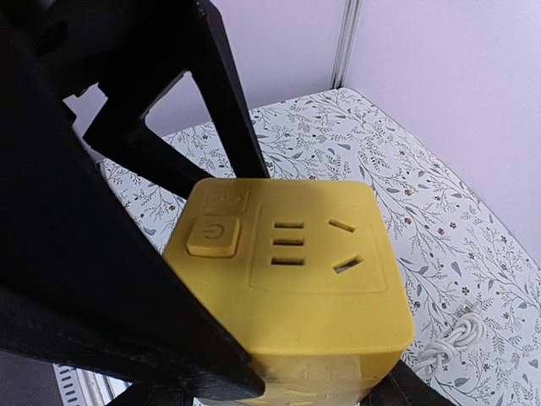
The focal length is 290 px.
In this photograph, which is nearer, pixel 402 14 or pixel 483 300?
pixel 483 300

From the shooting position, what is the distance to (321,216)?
7.9cm

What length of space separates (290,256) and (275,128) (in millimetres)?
610

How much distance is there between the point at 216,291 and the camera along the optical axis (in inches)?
2.39

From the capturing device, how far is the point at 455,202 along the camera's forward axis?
1.772 feet

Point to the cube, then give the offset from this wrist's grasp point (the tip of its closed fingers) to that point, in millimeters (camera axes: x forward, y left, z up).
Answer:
(287, 262), offset (-25, -3, 38)

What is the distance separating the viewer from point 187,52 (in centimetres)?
7.9

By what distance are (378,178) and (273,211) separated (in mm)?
537

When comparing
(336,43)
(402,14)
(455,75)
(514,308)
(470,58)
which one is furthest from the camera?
(336,43)

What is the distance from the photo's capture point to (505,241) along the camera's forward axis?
0.481 metres

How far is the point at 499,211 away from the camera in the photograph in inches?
20.23

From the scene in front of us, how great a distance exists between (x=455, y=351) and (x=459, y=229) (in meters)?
0.271

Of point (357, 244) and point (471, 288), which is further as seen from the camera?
point (471, 288)

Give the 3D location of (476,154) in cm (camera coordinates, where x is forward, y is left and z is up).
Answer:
(52.8, -45.6, 10.5)

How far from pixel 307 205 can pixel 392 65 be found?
2.374ft

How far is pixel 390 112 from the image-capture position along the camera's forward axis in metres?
0.715

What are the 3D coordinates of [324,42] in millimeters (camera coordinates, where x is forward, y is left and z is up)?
(708, -145, 438)

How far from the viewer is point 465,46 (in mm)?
445
